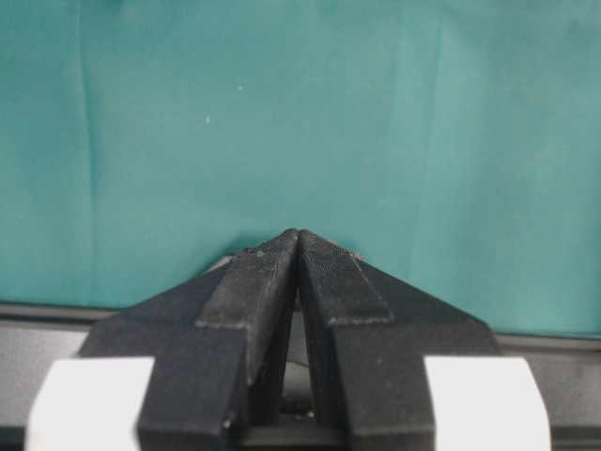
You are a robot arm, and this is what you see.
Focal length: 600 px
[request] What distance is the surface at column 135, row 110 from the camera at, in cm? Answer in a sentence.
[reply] The z-distance from the camera to the surface at column 135, row 110 is 41.9 cm.
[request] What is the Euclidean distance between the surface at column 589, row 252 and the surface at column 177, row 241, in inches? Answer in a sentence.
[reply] The segment joining the surface at column 589, row 252 and the surface at column 177, row 241 has a length of 12.3 in.
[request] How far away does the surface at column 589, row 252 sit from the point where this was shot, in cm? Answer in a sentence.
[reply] The surface at column 589, row 252 has a depth from the camera of 45.1 cm.
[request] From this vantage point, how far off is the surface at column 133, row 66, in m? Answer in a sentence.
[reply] The z-distance from the camera to the surface at column 133, row 66 is 0.410 m.
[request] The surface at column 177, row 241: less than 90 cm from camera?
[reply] Yes
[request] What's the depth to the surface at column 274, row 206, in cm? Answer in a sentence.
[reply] The depth of the surface at column 274, row 206 is 44.0 cm.
